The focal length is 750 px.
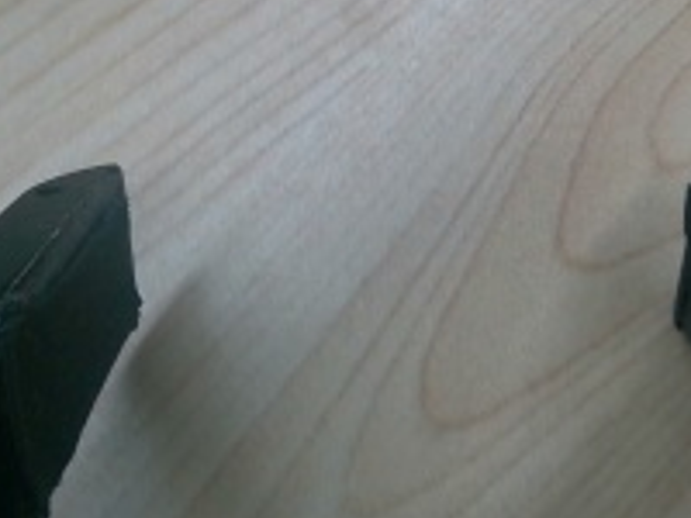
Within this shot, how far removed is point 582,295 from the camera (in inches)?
4.52

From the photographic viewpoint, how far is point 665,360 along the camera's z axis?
0.111 m

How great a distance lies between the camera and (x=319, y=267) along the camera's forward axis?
118 millimetres

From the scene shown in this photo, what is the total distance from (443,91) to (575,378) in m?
0.051

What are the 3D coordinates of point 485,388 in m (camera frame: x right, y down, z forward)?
(0.021, 0.019, 0.111)

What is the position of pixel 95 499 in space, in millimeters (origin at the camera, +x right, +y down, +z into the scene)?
(-36, 35, 110)

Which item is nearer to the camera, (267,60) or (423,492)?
(423,492)

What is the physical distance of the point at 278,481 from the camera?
4.29 inches

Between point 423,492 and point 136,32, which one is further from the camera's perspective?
point 136,32

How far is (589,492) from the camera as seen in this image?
107 millimetres

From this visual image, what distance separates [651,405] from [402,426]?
0.036 m

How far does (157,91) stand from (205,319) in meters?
0.040

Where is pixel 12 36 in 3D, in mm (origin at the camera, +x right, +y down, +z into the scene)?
(-59, -39, 130)

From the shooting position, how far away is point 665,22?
0.124 metres

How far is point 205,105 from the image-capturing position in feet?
0.412

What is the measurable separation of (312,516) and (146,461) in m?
0.026

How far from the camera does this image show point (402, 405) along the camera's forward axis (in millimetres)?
111

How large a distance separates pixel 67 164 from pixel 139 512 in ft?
0.186

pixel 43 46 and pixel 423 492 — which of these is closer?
pixel 423 492

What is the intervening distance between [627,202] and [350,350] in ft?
0.162

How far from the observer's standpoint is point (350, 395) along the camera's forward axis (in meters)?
0.112
